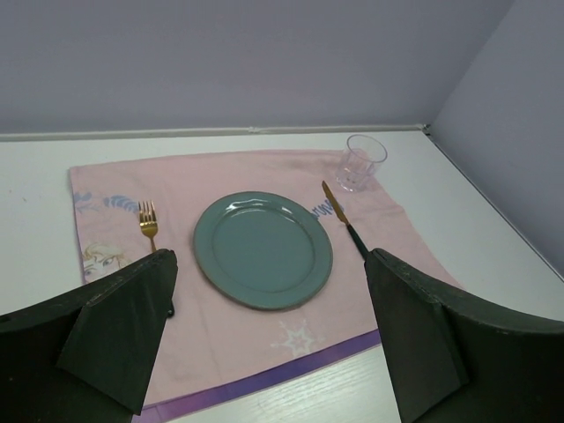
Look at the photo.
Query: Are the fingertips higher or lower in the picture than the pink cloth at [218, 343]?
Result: Higher.
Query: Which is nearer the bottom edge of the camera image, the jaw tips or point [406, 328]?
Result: Point [406, 328].
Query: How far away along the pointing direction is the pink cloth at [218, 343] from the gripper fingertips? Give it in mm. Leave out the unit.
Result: 69
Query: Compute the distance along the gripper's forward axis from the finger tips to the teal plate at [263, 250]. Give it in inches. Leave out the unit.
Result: 8.6
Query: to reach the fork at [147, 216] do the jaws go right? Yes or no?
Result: No.
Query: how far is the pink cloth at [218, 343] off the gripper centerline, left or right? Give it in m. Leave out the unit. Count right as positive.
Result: -0.078
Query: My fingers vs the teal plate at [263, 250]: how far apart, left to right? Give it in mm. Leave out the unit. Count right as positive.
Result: -27
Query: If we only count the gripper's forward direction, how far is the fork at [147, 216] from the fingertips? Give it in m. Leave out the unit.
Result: 0.257
